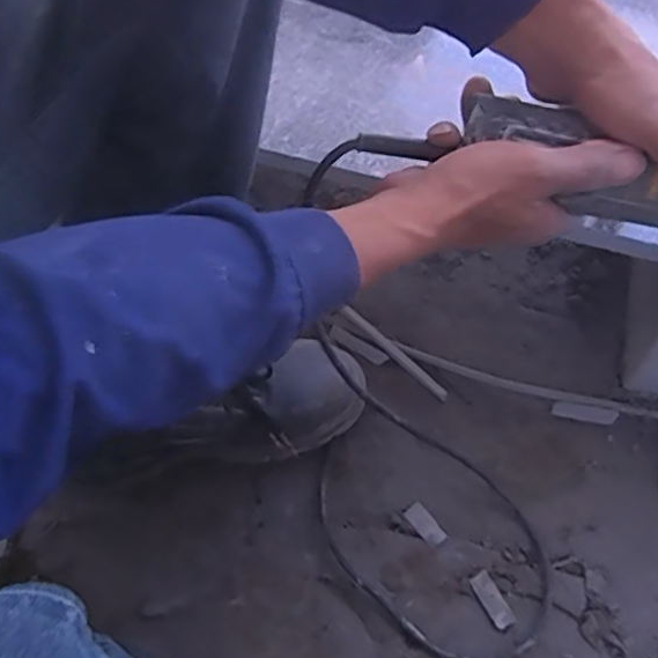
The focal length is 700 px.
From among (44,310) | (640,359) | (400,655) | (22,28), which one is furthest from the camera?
(640,359)

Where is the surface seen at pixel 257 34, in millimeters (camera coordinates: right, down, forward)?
(-46, -192, 460)

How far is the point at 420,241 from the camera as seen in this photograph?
38.0cm

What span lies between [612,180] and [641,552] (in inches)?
13.41

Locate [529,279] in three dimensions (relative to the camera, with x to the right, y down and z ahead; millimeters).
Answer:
(219, -54, 756)

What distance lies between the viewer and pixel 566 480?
614 millimetres

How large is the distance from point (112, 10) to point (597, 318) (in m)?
0.552

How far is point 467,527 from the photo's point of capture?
1.959 ft

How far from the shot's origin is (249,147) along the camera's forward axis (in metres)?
0.472

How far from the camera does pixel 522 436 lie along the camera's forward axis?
648 millimetres

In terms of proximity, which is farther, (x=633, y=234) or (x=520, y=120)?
(x=633, y=234)

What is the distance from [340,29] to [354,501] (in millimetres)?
440

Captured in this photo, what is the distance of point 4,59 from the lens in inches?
14.84

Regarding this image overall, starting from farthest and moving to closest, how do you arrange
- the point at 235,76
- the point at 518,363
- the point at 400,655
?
the point at 518,363
the point at 400,655
the point at 235,76

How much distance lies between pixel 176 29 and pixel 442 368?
40.8 centimetres

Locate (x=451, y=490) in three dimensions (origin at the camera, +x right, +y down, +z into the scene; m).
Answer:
(0.110, 0.145, 0.617)

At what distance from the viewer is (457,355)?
2.308ft

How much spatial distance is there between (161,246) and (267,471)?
36.2cm

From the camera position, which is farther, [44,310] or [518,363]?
[518,363]

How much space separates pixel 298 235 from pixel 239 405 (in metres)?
0.271

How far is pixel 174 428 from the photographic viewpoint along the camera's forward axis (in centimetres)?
57.4

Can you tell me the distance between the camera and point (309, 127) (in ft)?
1.937

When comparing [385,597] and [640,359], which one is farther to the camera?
[640,359]
